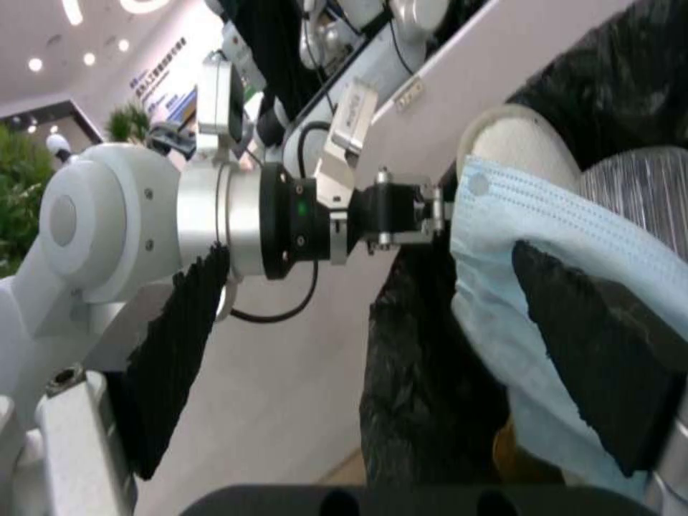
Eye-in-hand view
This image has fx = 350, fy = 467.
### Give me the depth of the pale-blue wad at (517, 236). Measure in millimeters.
122 mm

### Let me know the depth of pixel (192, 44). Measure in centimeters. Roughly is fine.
495 cm

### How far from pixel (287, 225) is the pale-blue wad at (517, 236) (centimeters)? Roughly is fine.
16 cm

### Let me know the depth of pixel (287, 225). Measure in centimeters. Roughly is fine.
24 cm

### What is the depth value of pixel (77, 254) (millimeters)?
233 mm

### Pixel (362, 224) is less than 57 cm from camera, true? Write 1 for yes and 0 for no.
1

